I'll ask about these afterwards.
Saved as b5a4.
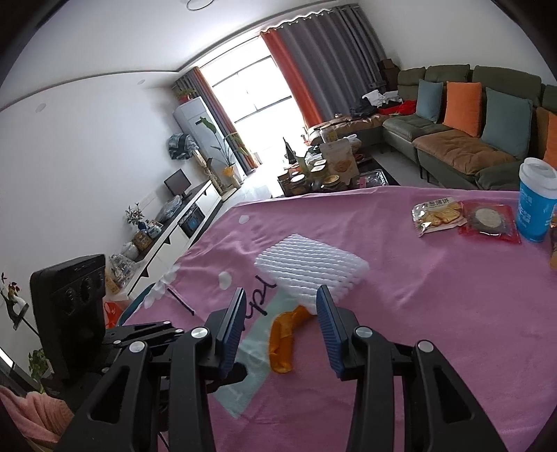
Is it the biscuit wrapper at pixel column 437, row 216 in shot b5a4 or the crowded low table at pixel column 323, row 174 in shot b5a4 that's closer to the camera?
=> biscuit wrapper
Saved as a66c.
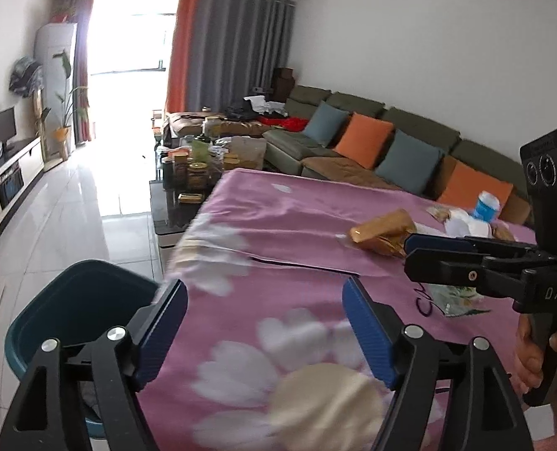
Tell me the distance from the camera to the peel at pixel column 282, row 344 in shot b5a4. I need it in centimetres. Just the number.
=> 16.7
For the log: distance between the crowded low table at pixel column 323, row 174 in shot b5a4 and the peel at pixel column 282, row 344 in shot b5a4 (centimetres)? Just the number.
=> 87.9
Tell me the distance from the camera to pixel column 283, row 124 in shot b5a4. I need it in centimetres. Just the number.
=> 331.6
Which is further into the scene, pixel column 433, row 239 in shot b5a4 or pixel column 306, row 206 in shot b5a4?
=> pixel column 306, row 206 in shot b5a4
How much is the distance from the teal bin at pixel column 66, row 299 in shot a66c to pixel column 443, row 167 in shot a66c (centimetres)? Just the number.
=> 178.1
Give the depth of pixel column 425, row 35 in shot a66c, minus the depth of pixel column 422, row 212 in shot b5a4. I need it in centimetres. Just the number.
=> 120.0
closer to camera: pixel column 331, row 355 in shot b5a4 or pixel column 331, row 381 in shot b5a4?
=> pixel column 331, row 355 in shot b5a4
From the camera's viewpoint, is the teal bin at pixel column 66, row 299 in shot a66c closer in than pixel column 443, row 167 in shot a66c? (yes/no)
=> Yes.
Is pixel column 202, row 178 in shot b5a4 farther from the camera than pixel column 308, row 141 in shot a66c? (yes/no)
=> Yes.
